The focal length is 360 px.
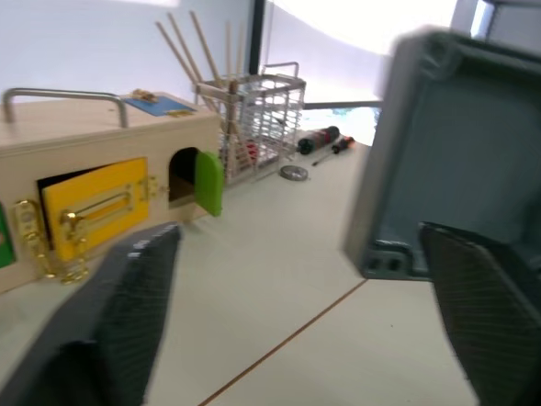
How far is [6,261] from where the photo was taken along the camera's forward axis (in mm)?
274

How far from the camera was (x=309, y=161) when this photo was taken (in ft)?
2.096

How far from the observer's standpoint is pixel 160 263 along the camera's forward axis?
0.083m

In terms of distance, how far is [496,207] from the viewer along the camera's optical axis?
0.379 feet

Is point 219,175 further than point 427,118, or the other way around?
point 219,175

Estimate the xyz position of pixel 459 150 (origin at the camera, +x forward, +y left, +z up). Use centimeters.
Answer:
(10.6, -5.5, 1.5)

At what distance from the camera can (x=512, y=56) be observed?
93 mm

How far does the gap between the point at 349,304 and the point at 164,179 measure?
0.217 meters

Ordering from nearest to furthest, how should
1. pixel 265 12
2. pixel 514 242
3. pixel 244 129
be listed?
1. pixel 514 242
2. pixel 244 129
3. pixel 265 12

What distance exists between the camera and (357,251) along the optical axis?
0.109 meters

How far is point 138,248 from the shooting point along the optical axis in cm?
7.7

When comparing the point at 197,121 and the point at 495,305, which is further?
the point at 197,121

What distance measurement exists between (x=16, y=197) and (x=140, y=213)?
107 millimetres

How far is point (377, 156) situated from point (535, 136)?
49 mm

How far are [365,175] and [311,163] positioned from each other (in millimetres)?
537

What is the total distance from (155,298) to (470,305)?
68 millimetres

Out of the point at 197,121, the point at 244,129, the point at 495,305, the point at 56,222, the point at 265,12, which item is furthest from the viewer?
the point at 265,12

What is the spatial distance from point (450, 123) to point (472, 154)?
1.4 centimetres

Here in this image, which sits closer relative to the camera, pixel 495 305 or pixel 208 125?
pixel 495 305

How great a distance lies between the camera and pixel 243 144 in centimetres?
49.6

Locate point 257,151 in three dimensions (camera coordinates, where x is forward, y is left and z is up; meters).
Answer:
(0.523, 0.019, 0.075)

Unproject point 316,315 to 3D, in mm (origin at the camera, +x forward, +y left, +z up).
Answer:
(319, -41, -99)

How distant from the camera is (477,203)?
0.114 metres
